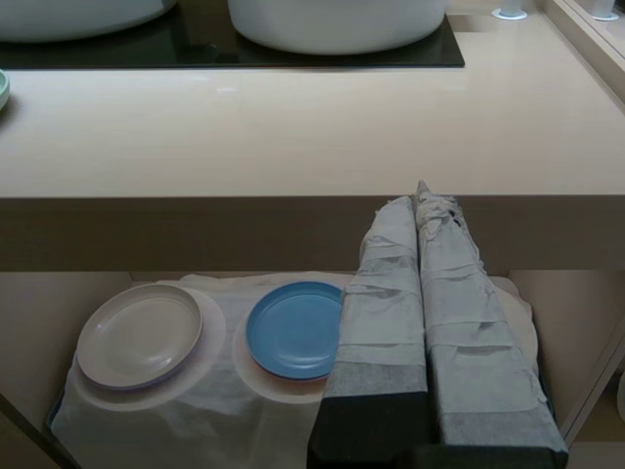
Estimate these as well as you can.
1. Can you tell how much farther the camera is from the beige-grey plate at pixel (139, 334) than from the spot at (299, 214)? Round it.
Just about 41cm.
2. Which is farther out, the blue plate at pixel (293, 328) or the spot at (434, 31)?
the blue plate at pixel (293, 328)
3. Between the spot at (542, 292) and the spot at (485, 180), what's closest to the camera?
That's the spot at (485, 180).
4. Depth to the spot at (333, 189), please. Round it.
40cm from the camera.
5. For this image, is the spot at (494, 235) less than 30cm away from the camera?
no
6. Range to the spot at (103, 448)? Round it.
Its depth is about 74cm.
